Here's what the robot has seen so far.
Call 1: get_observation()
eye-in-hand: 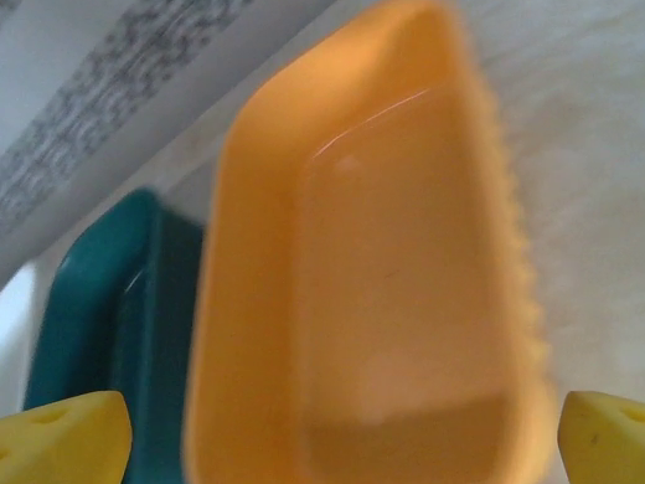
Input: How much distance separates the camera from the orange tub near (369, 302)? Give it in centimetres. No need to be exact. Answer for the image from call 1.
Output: 26 centimeters.
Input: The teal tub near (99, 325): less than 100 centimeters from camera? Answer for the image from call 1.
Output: Yes.
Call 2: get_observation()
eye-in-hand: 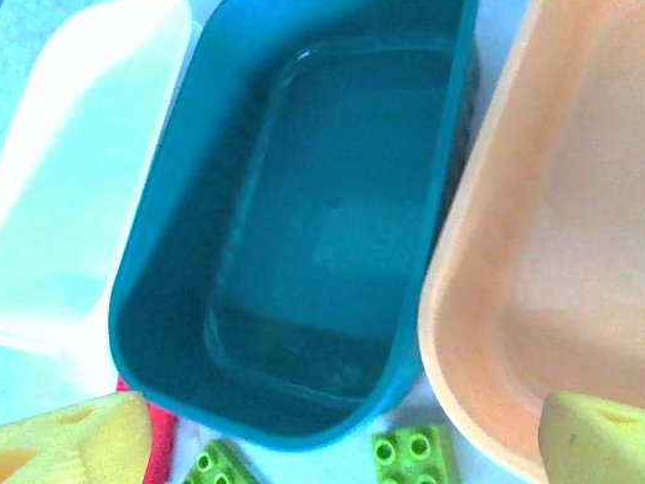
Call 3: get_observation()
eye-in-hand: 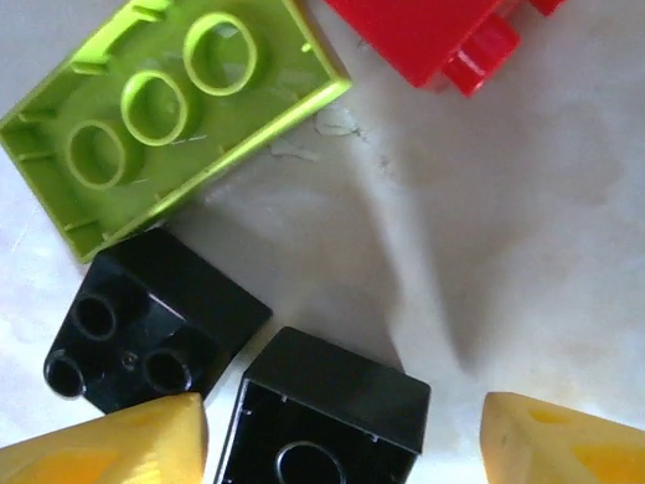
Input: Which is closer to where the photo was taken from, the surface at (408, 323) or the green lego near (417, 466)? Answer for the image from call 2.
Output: The surface at (408, 323).
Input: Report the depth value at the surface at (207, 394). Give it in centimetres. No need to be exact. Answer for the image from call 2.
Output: 24 centimeters.
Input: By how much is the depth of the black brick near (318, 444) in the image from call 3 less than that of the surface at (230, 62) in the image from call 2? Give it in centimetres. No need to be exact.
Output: 22 centimeters.
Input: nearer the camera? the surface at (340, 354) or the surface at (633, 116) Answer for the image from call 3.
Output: The surface at (633, 116).
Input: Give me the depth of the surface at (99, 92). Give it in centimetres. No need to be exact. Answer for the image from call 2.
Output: 41 centimeters.
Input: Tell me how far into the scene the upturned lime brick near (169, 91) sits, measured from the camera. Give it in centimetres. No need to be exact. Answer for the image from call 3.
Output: 9 centimeters.
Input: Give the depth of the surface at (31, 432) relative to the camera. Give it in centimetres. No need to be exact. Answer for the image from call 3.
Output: 14 centimeters.
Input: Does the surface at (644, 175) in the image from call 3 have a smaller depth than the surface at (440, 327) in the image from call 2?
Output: Yes.
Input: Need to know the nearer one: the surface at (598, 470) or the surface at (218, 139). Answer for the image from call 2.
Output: The surface at (598, 470).
